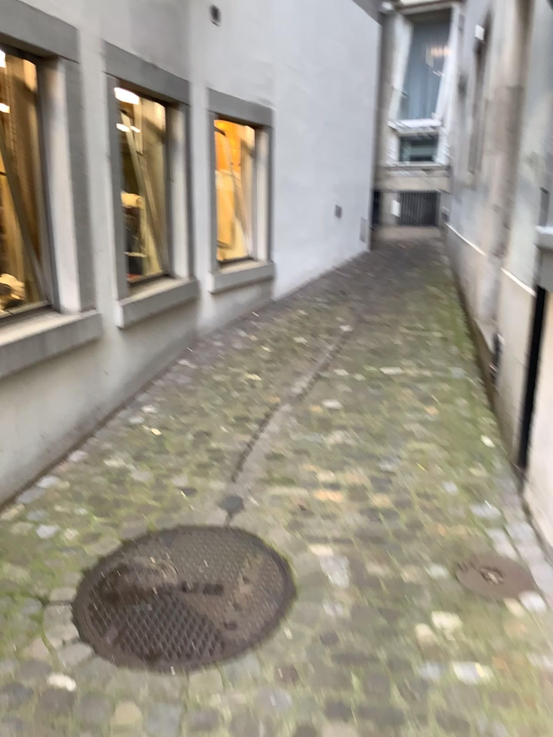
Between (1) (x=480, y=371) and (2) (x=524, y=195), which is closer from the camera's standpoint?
(2) (x=524, y=195)

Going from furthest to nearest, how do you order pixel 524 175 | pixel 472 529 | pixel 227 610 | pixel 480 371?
pixel 480 371, pixel 524 175, pixel 472 529, pixel 227 610

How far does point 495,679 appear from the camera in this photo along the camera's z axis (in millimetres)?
1700

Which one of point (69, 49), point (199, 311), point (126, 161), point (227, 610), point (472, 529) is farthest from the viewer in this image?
point (199, 311)

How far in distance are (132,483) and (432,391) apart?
1.96 m

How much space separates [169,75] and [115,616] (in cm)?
312

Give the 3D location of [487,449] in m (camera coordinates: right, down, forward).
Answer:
(1.06, 0.45, 3.05)

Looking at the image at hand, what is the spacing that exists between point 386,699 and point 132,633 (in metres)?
0.79

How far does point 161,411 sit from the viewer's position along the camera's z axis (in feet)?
11.5

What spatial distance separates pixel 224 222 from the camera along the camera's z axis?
187 inches

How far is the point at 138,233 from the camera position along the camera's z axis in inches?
144

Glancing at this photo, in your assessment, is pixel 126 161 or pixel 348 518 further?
pixel 126 161

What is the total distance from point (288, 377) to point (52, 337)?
1729 mm

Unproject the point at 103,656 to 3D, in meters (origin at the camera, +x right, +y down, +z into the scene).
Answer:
(-0.51, 0.88, 1.82)

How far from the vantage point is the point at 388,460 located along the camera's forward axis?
9.68 ft

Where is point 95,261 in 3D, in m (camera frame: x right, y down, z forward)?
(-0.89, -0.49, 3.01)

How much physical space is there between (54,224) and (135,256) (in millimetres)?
758

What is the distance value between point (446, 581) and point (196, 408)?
184cm

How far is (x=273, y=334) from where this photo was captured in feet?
16.2

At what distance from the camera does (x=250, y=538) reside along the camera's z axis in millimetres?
2395

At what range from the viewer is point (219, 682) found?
1713mm

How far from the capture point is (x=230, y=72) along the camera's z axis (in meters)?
4.51

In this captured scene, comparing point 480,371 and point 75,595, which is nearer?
point 75,595
